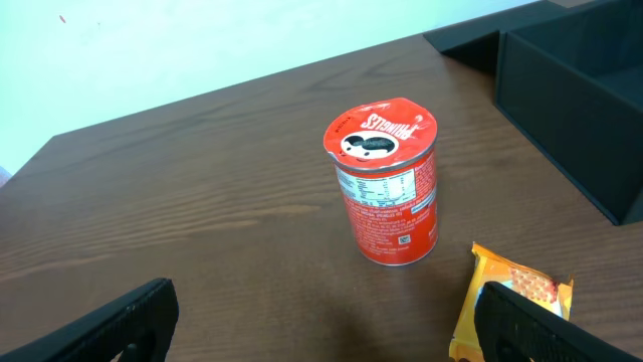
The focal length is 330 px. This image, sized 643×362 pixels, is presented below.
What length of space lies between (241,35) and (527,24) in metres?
0.441

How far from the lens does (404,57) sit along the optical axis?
0.505 meters

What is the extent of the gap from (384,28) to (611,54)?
33.6 cm

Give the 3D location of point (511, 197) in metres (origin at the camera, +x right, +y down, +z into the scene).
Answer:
(0.154, 0.013, 0.266)

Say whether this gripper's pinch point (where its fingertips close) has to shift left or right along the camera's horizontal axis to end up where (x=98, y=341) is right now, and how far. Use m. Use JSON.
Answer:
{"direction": "left", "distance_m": 0.044}

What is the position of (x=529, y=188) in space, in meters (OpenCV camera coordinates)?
(0.171, 0.006, 0.268)

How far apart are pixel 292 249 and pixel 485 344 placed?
20.7 cm

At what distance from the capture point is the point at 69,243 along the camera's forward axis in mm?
368

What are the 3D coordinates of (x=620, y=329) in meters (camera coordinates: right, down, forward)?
(0.168, 0.084, 0.183)

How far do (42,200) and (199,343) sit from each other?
388 mm

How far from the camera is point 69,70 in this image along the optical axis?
595 millimetres

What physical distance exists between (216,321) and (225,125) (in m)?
0.312

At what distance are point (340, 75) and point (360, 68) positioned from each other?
34mm

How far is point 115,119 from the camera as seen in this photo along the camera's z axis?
621 mm

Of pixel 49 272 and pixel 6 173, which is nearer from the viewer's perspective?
pixel 49 272

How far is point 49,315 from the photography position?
0.297 metres

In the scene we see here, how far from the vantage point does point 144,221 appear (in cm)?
36.5

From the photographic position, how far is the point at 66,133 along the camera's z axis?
2.069ft

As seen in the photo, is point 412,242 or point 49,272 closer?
point 412,242

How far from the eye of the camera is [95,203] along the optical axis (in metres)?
0.417

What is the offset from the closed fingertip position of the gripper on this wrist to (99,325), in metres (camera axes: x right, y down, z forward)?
(-0.045, -0.004, -0.030)

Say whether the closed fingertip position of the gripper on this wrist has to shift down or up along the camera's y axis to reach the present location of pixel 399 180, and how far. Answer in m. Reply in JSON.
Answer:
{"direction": "up", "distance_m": 0.034}

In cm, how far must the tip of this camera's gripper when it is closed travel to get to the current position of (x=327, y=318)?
15.0

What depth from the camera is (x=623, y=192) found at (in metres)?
0.216

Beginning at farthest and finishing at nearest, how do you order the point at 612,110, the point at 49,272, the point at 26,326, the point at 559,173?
the point at 49,272, the point at 26,326, the point at 559,173, the point at 612,110

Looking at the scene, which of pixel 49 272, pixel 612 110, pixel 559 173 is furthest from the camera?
pixel 49 272

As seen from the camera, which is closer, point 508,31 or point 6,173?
point 508,31
